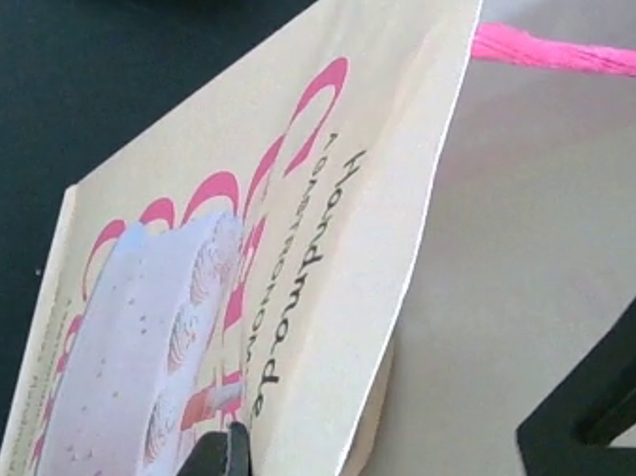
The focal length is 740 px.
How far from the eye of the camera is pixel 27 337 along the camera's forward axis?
336mm

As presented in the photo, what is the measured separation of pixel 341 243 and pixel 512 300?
167 millimetres

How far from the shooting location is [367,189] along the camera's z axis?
90 millimetres

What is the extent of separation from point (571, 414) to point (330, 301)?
0.097 m

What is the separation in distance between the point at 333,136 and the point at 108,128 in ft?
0.985

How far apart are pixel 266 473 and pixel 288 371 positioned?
0.012 metres

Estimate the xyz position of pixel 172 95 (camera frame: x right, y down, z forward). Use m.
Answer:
(-0.081, -0.079, 0.402)

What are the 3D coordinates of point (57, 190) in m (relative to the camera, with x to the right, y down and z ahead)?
(-0.133, -0.024, 0.365)

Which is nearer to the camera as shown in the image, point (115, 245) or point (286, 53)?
point (286, 53)

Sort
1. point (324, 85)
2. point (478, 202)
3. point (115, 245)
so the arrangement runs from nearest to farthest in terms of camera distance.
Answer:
1. point (324, 85)
2. point (115, 245)
3. point (478, 202)

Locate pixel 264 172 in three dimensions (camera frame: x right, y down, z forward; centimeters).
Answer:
(-1.0, -1.3, 14.0)

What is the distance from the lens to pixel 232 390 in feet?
0.335

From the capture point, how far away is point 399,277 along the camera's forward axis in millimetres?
81

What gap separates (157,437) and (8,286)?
0.232 metres

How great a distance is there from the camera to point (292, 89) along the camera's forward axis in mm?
142

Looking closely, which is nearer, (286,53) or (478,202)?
(286,53)

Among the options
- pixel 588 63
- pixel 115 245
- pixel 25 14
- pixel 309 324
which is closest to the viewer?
pixel 309 324

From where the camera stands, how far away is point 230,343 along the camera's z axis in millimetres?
114

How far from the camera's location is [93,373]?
0.179m

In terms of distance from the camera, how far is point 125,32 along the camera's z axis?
40.7cm

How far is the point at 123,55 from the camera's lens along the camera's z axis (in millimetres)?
402

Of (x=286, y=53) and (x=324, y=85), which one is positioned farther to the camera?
(x=286, y=53)

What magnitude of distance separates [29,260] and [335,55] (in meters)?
0.268
